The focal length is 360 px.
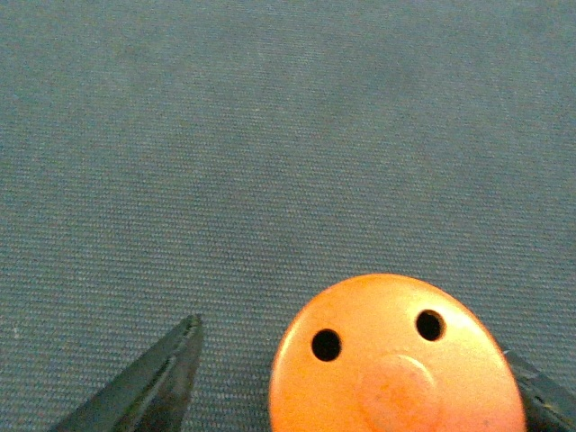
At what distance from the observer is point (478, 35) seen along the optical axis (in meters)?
0.21

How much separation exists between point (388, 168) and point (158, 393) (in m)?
0.14

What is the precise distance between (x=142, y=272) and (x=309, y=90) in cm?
12.4

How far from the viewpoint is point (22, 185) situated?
0.522ft

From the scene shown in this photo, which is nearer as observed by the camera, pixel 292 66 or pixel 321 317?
pixel 321 317

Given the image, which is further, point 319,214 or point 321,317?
point 319,214

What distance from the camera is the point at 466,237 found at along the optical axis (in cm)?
15.5

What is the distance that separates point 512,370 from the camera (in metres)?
0.07

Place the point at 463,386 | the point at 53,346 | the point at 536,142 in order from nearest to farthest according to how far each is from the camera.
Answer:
the point at 463,386, the point at 53,346, the point at 536,142

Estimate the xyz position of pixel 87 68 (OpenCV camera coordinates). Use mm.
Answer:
(-107, -81, 187)

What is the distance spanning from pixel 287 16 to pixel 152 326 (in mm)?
190

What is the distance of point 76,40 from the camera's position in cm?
19.7

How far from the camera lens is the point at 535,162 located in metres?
0.17

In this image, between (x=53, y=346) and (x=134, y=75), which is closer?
(x=53, y=346)

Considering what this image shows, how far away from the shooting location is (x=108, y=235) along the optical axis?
5.91 inches

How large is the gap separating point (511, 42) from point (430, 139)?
0.09m

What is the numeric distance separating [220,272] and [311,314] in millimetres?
77

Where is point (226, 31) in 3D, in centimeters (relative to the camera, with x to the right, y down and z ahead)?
(-3.9, -11.2, 20.9)

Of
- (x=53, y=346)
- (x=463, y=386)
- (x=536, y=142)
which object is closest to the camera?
(x=463, y=386)

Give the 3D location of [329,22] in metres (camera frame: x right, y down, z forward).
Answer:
(0.022, -0.121, 0.215)

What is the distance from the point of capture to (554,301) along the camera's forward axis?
143mm

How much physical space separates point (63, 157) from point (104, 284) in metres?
0.07

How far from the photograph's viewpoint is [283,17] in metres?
0.22
